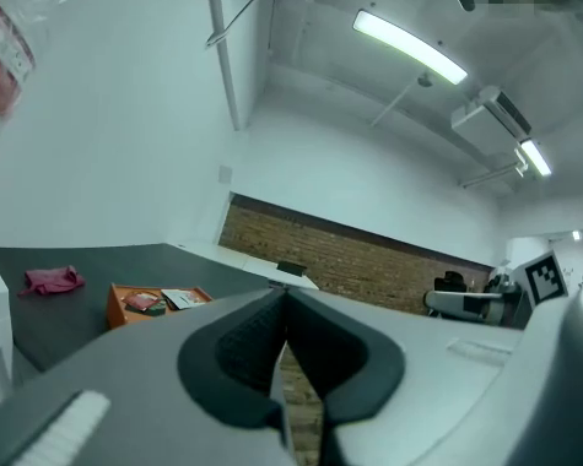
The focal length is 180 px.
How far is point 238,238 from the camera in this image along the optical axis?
6.663 feet

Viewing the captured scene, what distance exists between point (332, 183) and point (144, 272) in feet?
6.37

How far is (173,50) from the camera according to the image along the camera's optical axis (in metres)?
0.48

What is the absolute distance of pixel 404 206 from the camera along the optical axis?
2214 mm

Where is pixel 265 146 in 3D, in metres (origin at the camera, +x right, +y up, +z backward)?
(-0.293, 0.979, -1.951)

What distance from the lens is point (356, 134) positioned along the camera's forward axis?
6.948 feet

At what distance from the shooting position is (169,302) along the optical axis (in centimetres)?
36.0

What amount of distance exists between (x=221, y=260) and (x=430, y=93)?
2.75 meters

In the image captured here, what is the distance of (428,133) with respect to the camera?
77.64 inches

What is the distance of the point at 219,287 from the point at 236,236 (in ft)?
4.33

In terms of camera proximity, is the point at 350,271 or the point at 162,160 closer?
the point at 162,160

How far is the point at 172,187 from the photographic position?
100.2cm

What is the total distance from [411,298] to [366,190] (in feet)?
5.39

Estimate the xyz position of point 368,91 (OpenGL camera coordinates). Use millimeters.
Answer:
(968, 1670, -1761)

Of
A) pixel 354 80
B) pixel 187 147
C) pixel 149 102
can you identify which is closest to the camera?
pixel 149 102

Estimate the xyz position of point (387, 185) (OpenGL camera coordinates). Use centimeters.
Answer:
(122.3, 56.6, -217.6)

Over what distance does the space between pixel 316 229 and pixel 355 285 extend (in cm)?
83.8

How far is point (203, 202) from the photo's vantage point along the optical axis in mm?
1608

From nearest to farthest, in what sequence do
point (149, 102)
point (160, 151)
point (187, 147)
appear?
point (149, 102), point (160, 151), point (187, 147)

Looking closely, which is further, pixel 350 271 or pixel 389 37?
pixel 350 271

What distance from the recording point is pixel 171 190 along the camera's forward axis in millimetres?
1002

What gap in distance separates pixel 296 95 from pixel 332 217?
5.417 ft
